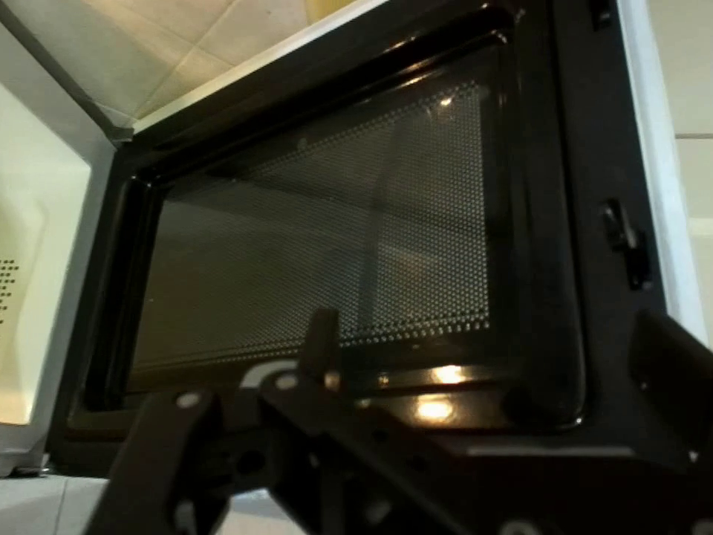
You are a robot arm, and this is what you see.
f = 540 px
The nearer to the camera, of pixel (4, 265) and pixel (399, 81), is pixel (399, 81).
The z-distance from the camera to pixel (370, 288) is 26cm.
The 3D distance between pixel (4, 265) and pixel (163, 296) comes to 13cm.
In camera coordinates, pixel (176, 147) has a depth of 37cm.
The scene depth at pixel (54, 70) is 38cm.
The depth of pixel (163, 296) is 37cm.
The camera is separated from pixel (44, 329) by 37cm.
